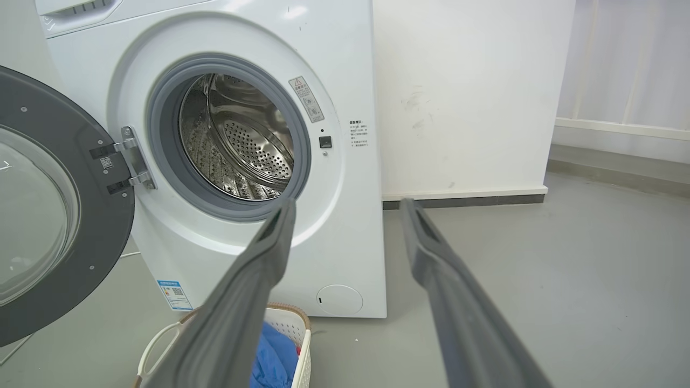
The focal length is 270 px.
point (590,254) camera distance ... 0.802 metres.
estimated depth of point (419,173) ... 1.120 metres.
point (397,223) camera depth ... 1.081 metres.
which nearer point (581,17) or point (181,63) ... Point (181,63).
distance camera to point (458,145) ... 1.046 metres.
